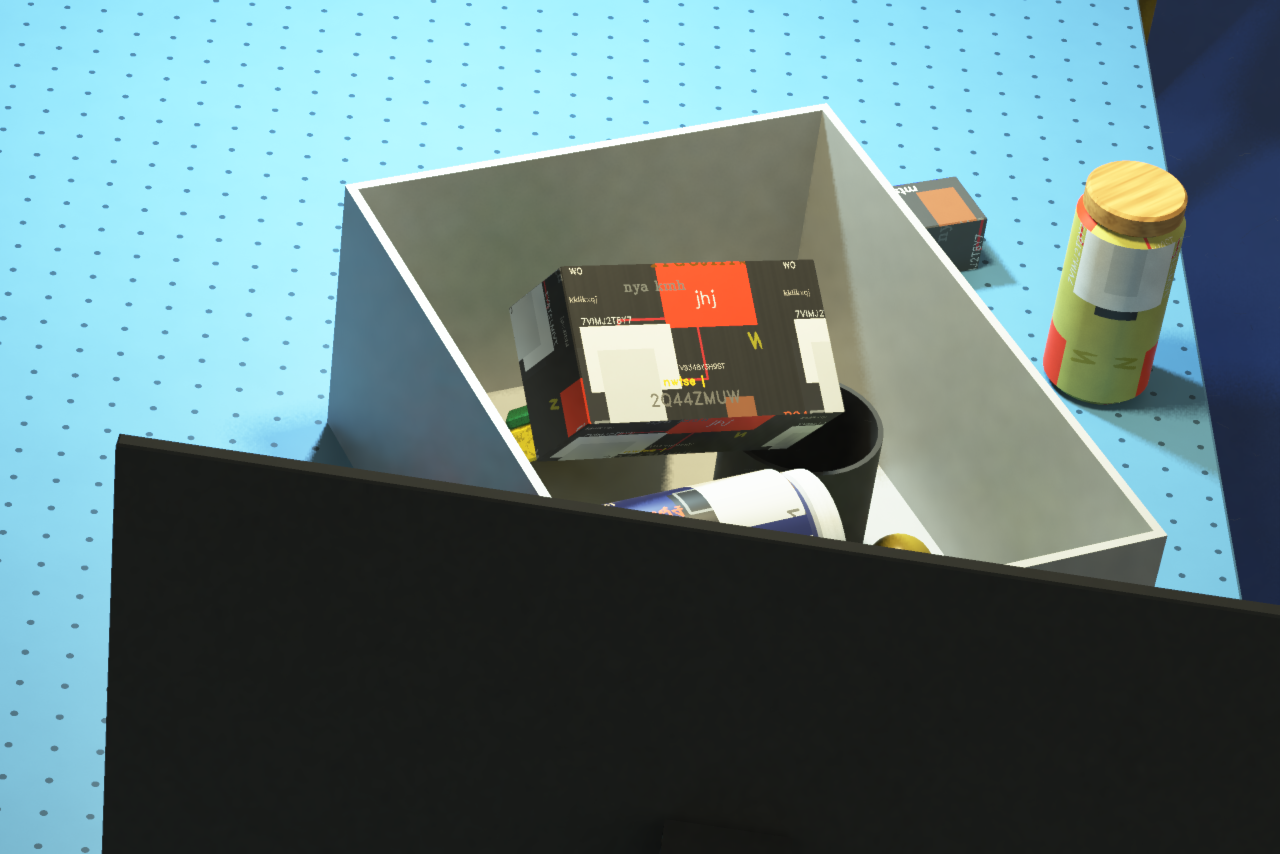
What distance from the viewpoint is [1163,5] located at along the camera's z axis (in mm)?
3935

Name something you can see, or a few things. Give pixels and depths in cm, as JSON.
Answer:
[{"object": "jar", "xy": [1115, 282], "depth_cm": 234.1}]

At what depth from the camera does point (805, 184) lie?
2.35m

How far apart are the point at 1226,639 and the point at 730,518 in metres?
0.49

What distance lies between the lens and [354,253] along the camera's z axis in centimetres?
221.4

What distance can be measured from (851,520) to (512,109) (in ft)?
1.64

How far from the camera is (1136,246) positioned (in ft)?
7.63

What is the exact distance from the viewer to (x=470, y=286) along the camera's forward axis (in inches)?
90.03

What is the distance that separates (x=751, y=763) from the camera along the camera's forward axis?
1.67m

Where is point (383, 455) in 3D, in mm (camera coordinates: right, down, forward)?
(-144, 16, 2232)

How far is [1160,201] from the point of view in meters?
2.33

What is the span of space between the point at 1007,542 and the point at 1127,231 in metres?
0.23

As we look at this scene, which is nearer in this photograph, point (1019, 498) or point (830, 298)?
point (1019, 498)

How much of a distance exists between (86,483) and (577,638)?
2.226 feet

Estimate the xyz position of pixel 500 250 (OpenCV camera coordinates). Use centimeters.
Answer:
(-8.0, -10.1, 227.9)

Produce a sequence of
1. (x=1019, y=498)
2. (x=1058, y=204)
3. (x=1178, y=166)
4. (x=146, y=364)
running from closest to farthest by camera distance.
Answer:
(x=1019, y=498)
(x=146, y=364)
(x=1058, y=204)
(x=1178, y=166)

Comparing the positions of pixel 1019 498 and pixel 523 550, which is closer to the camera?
pixel 523 550

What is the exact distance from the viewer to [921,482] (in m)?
2.29
